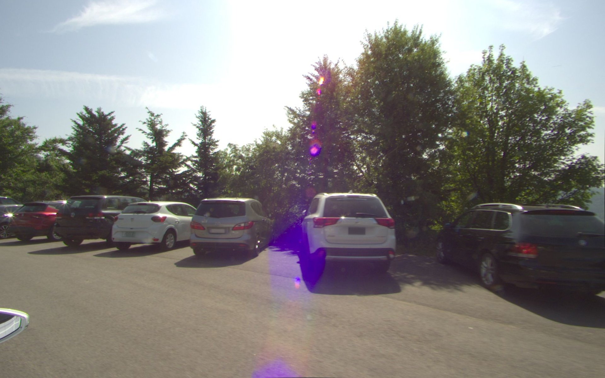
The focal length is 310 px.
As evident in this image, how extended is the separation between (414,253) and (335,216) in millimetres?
5168

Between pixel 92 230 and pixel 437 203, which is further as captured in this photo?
pixel 437 203

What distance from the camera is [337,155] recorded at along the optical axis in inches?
592

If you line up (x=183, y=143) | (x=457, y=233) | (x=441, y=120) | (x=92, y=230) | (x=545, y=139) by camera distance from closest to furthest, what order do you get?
1. (x=457, y=233)
2. (x=92, y=230)
3. (x=441, y=120)
4. (x=545, y=139)
5. (x=183, y=143)

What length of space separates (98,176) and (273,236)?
14.8m

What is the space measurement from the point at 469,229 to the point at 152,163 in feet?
75.6

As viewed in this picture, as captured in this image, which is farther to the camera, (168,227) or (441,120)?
(441,120)

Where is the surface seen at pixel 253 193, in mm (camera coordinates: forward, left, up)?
(15058, 2410, 55)

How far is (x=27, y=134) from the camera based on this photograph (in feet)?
76.7

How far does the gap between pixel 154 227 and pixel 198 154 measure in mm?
16051

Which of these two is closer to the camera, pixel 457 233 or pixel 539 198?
pixel 457 233

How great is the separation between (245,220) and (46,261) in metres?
4.90

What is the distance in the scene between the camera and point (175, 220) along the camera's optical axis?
32.3 feet

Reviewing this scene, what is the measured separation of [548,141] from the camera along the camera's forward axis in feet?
39.0

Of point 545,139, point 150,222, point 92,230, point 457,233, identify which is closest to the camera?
point 457,233

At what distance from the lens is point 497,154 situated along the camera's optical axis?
44.9 ft

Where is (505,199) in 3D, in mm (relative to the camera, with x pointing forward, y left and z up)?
(13033, -8524, -192)

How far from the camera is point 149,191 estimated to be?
2270 cm

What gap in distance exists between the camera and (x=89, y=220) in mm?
9784

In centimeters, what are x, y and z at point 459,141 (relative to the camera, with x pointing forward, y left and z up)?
(1330, -672, 221)

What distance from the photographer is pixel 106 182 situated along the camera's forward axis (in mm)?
19903

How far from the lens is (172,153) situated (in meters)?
24.1

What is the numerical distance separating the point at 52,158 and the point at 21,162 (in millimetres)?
4119
